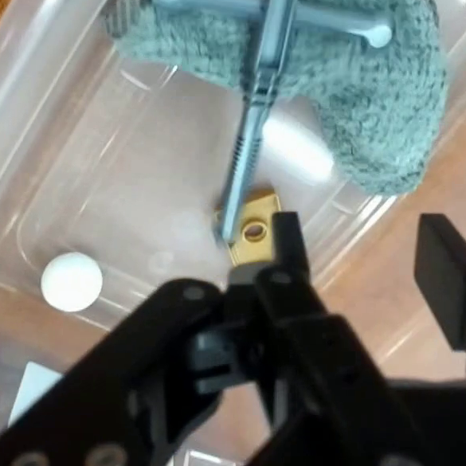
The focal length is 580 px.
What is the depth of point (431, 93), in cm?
29.0
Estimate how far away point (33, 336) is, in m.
0.38
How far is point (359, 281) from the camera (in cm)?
37.8
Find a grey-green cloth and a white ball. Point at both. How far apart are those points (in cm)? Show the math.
Grey-green cloth: at (373, 90), depth ≈ 27.7 cm
White ball: at (72, 276), depth ≈ 37.0 cm
Difference in the image plane ≈ 20.1 cm
Depth difference = 37.0 − 27.7 = 9.3 cm
Distance = √(difference in the image plane² + depth difference²) = √(20.1² + 9.3²) = 22.1 cm
